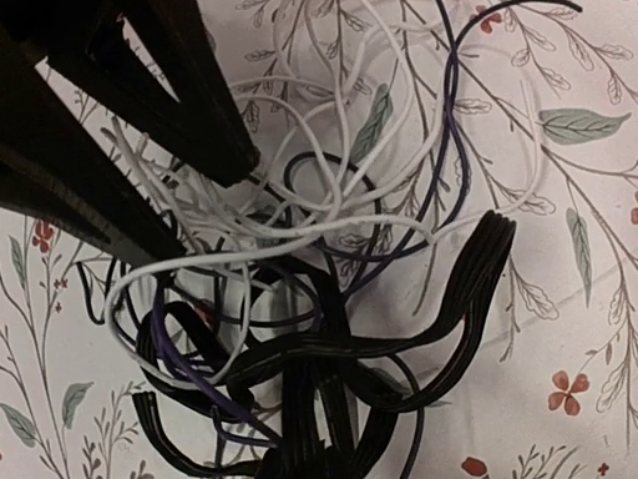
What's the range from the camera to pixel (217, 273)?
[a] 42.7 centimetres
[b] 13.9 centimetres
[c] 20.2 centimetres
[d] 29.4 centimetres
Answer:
[b]
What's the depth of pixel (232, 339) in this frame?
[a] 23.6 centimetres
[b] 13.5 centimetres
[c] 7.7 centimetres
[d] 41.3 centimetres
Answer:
[b]
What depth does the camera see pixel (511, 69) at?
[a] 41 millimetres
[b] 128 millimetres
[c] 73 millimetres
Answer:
[b]
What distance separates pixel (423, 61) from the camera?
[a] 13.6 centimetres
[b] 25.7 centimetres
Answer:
[a]
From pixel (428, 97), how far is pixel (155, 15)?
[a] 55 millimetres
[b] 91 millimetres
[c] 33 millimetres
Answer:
[b]
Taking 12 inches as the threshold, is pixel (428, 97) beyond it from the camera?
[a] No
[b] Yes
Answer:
[a]
